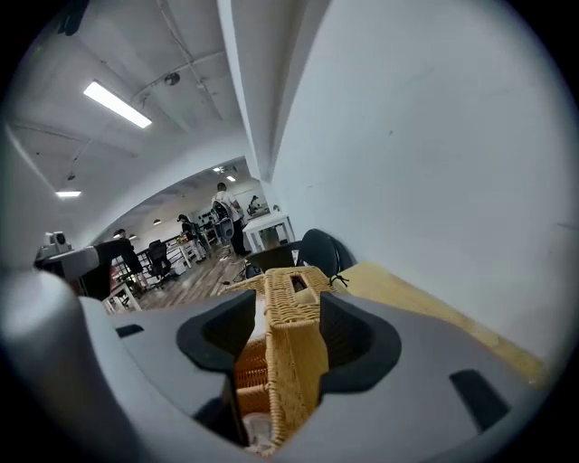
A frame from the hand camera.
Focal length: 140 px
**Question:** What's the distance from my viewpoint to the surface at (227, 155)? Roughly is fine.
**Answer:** ~2.50 meters.

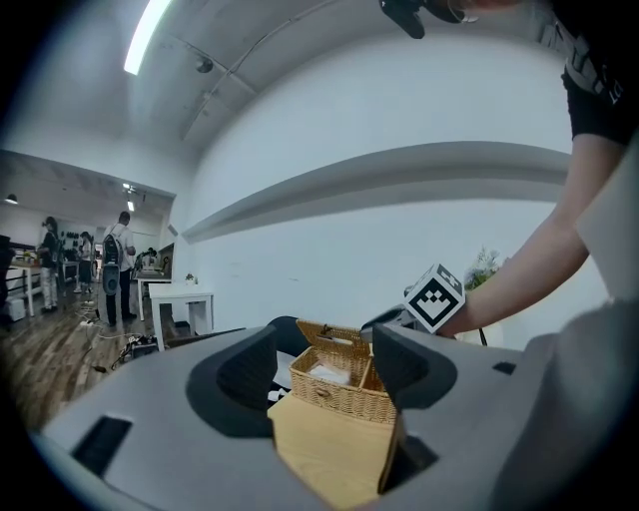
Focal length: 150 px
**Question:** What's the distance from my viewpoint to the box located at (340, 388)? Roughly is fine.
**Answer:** ~0.24 meters.

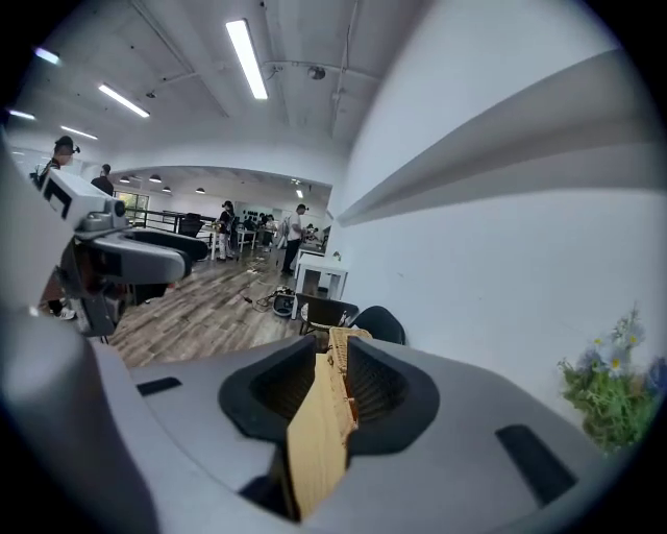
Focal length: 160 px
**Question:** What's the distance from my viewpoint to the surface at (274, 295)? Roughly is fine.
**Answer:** ~2.38 meters.

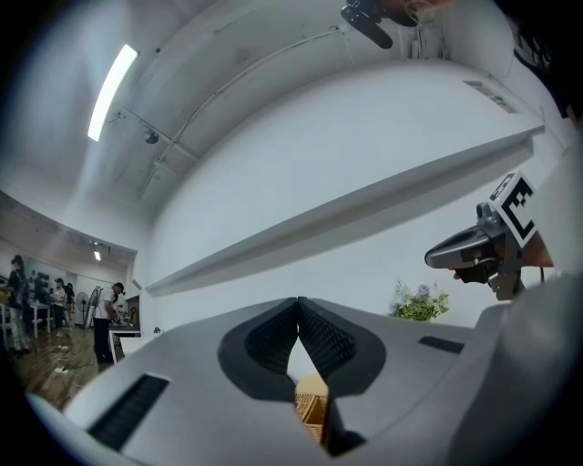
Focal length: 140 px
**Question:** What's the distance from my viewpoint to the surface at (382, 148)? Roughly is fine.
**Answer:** ~0.51 meters.

